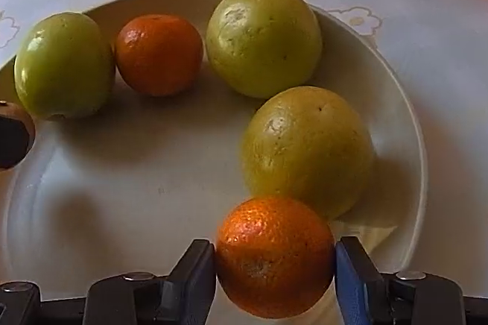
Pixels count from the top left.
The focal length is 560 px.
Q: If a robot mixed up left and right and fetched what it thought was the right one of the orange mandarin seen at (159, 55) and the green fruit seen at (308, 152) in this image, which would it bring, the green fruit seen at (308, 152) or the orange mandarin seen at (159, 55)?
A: The orange mandarin
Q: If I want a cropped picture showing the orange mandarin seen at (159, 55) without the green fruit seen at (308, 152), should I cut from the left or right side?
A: Right
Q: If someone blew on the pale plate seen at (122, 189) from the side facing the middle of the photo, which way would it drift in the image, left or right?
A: Left
